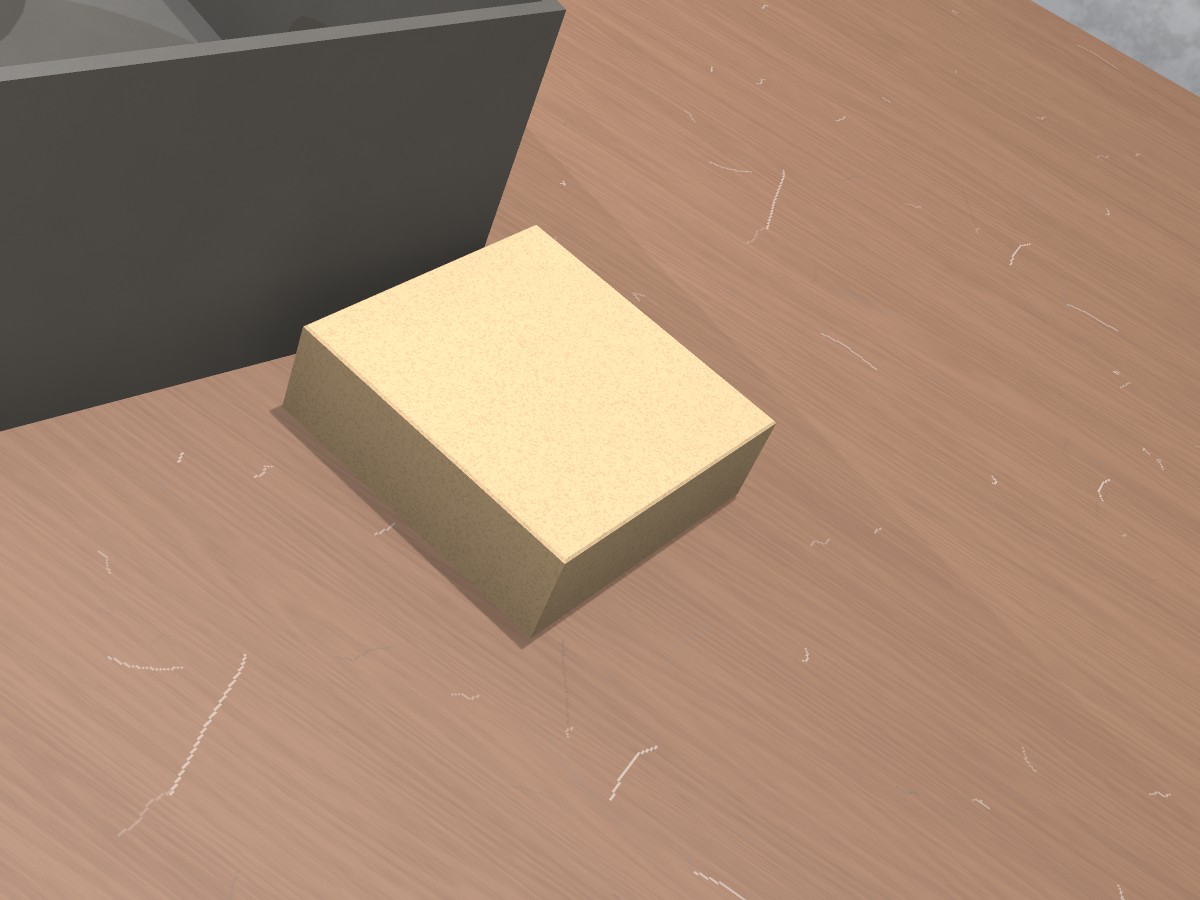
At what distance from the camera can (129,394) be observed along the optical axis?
48.9cm

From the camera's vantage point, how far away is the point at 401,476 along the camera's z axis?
482 millimetres

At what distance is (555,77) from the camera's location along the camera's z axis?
0.69 m

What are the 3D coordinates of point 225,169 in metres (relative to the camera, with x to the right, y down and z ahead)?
(-0.101, -0.076, 0.447)

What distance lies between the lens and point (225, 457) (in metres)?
0.49

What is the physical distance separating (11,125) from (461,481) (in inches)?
5.96

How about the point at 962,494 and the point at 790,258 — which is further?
the point at 790,258

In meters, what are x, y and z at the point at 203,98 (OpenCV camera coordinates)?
(-0.102, -0.090, 0.424)

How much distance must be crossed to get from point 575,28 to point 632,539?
1.055ft

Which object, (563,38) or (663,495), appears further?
(563,38)

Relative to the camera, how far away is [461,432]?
47.3cm

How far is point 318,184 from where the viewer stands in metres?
0.47

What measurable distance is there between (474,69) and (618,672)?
0.591ft

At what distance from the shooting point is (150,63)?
15.93 inches

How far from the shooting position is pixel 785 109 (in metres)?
0.74

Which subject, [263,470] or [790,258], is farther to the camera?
[790,258]

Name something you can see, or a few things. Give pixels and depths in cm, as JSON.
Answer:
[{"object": "box", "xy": [525, 422], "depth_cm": 48.4}]
